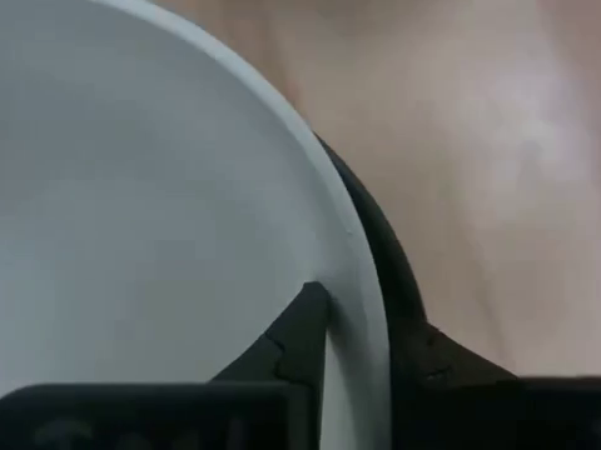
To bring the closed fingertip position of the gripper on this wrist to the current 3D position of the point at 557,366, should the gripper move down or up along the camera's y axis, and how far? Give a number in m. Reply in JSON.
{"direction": "down", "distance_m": 0.028}

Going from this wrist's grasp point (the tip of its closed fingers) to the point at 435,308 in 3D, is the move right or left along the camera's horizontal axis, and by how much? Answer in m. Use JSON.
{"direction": "right", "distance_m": 0.037}

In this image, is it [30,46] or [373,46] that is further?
[373,46]

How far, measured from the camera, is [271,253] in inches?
4.50

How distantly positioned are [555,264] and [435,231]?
39 mm

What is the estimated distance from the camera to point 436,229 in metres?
0.138

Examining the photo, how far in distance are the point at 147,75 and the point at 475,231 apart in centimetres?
11.2

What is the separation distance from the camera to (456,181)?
136mm

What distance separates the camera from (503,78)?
13.0 cm

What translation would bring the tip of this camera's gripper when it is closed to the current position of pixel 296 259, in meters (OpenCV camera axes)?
(-0.011, -0.010, 0.000)

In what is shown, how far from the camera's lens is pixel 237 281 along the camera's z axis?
0.122 m

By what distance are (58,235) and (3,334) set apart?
38 mm

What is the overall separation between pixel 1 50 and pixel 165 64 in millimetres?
49

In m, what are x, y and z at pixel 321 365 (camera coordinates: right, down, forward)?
(0.003, 0.023, 0.066)

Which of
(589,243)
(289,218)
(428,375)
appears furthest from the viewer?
(589,243)

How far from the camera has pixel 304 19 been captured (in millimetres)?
141

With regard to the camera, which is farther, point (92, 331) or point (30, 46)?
point (92, 331)

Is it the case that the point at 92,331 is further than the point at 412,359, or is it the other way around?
the point at 92,331

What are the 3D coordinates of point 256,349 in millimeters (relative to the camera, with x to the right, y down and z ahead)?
(-7, 20, 66)

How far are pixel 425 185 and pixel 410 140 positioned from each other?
1.6cm

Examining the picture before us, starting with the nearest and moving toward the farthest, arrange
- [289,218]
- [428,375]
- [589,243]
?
[428,375] < [289,218] < [589,243]

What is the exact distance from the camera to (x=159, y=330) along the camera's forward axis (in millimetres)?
130

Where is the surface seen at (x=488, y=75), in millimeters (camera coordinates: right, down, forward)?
(61, -48, 131)

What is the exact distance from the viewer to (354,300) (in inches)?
3.44

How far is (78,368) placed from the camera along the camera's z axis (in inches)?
5.25

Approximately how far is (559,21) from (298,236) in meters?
0.106

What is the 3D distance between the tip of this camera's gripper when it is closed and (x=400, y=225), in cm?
4.4
